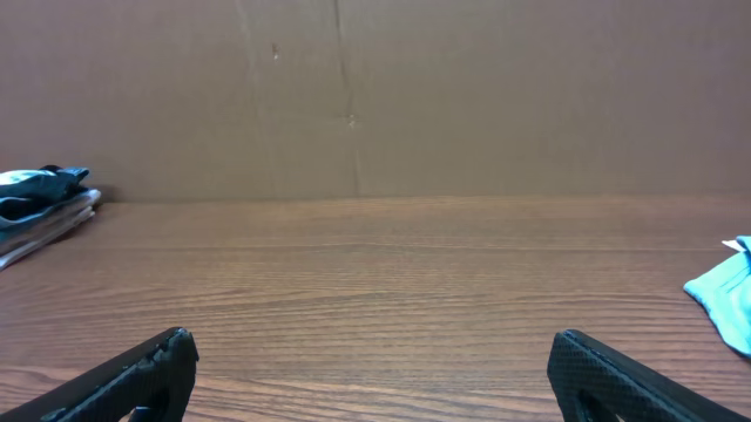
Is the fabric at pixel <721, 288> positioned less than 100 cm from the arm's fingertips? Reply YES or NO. YES.
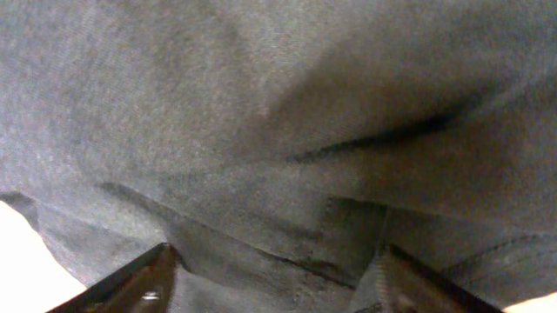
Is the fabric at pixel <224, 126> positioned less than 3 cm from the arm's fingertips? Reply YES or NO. NO.
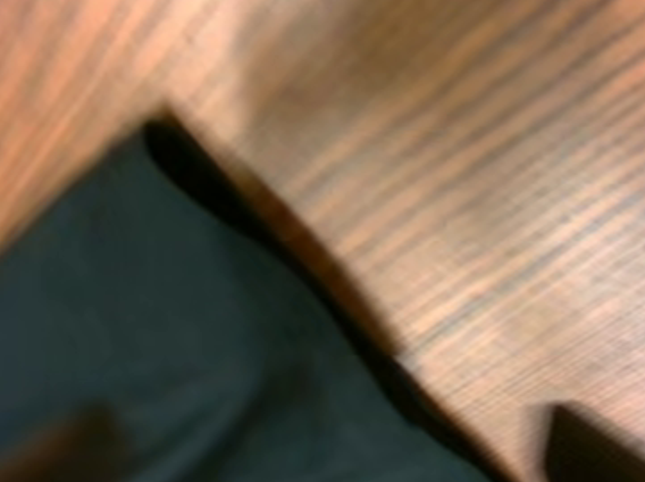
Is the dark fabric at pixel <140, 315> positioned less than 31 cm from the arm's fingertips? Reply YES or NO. YES.
